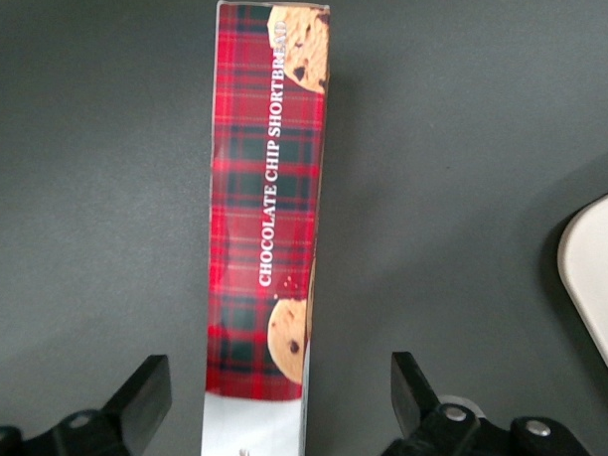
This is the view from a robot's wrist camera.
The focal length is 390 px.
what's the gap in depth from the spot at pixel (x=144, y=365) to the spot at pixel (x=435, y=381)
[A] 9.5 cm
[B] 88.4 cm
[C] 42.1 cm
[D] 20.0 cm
[A] 9.5 cm
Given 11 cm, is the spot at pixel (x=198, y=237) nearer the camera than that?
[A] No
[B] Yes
[A] No
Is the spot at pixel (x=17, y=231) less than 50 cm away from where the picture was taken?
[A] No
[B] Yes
[B] Yes
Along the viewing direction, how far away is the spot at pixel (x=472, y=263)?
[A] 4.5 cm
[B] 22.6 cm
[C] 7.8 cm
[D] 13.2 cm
[B] 22.6 cm
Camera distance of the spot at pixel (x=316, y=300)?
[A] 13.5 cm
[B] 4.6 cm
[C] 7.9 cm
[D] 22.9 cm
[D] 22.9 cm
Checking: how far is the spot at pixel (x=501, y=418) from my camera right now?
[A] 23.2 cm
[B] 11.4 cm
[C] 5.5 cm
[A] 23.2 cm
